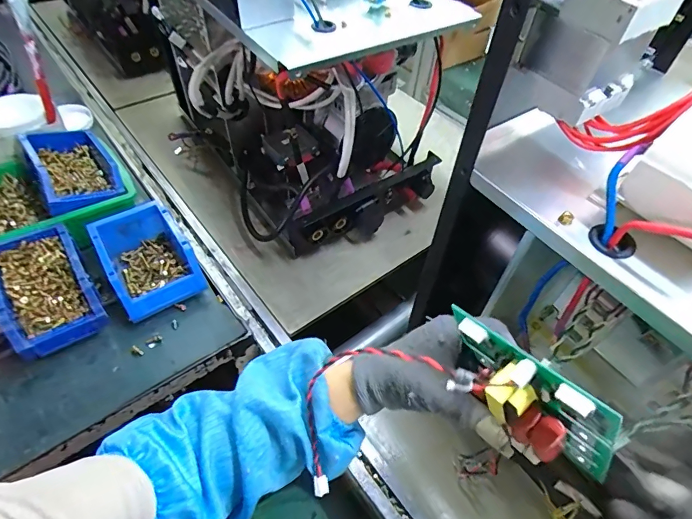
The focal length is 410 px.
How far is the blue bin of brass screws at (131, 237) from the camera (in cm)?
59.7
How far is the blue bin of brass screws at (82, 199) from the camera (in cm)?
64.0
